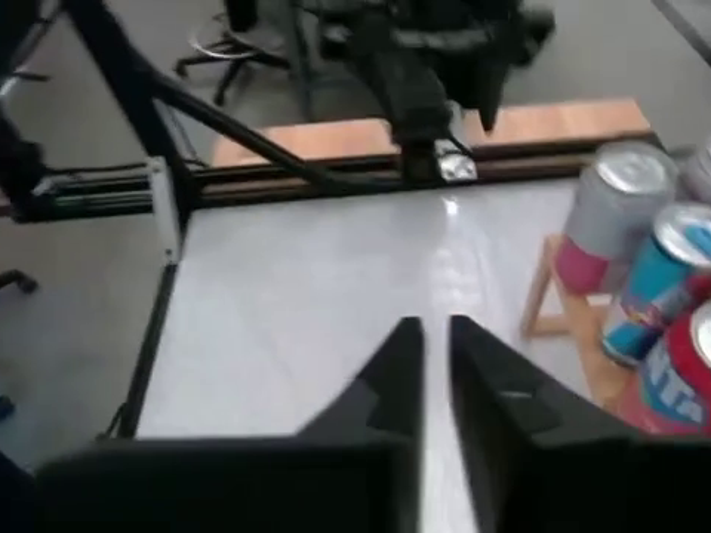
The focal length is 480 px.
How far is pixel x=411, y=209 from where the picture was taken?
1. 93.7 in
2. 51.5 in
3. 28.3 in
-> 3. 28.3 in
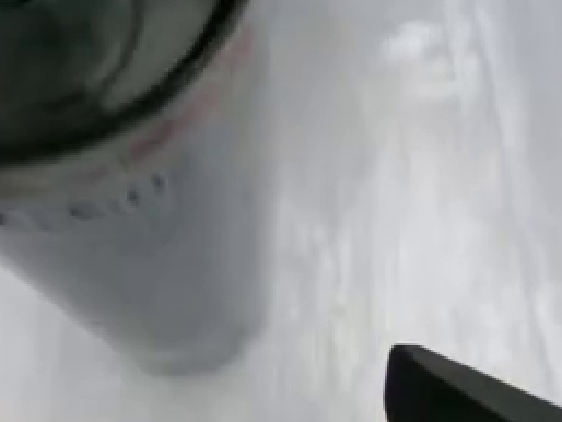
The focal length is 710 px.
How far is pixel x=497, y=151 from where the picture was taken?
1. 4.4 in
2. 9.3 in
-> 2. 9.3 in
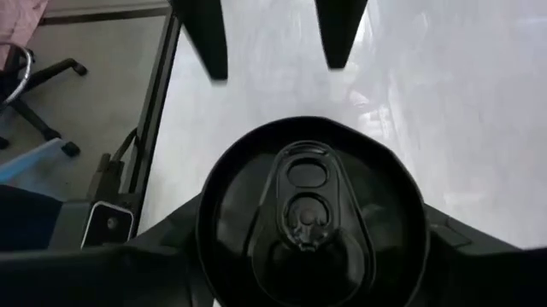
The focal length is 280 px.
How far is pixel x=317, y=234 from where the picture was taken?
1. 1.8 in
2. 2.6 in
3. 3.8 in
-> 2. 2.6 in
